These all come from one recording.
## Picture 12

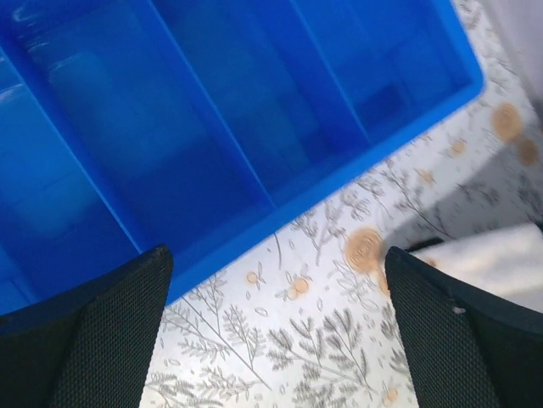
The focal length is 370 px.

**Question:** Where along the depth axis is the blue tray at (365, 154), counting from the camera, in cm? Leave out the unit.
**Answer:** 22.8

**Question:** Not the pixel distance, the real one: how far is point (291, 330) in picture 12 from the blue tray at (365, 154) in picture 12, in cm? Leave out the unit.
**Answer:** 16.2

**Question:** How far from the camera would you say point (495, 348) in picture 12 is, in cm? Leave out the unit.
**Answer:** 7.2

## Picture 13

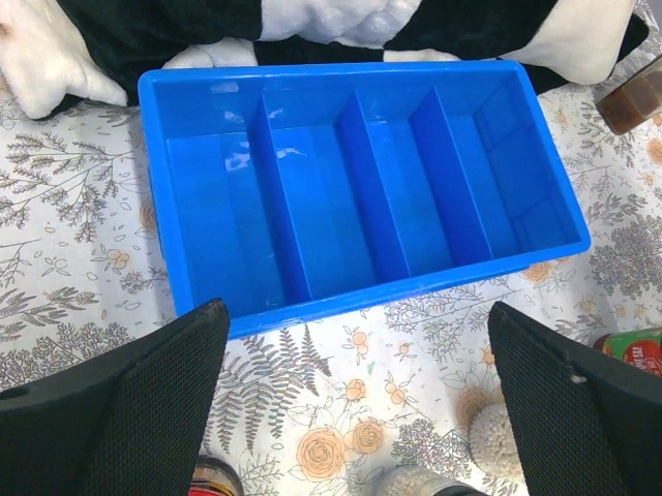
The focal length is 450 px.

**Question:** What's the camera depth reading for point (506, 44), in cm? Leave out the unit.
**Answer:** 46.7

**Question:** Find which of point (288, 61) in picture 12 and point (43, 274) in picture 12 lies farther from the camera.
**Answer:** point (288, 61) in picture 12

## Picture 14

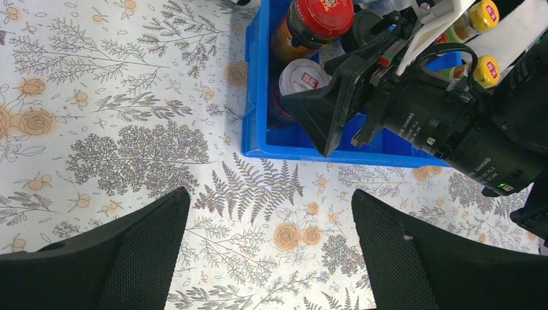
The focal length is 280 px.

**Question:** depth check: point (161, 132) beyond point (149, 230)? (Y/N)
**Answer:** Y

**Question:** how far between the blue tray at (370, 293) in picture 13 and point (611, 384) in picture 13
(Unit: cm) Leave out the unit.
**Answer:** 24.2

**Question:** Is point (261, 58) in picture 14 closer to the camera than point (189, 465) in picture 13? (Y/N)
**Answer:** N

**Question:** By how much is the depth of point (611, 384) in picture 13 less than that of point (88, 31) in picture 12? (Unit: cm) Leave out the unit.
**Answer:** 19.0

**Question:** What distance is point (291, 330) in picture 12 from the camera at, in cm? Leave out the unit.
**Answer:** 30.4

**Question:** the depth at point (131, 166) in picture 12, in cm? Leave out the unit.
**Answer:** 27.4

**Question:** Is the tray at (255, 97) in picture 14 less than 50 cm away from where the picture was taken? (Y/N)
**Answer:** Y

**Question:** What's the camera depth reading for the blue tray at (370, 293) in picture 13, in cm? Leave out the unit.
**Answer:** 31.7

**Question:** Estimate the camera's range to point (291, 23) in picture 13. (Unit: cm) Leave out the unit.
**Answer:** 39.0

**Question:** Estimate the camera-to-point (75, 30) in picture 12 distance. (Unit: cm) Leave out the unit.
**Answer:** 26.3

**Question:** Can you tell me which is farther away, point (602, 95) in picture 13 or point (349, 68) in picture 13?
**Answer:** point (602, 95) in picture 13

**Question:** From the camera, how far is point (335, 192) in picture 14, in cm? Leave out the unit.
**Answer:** 43.3

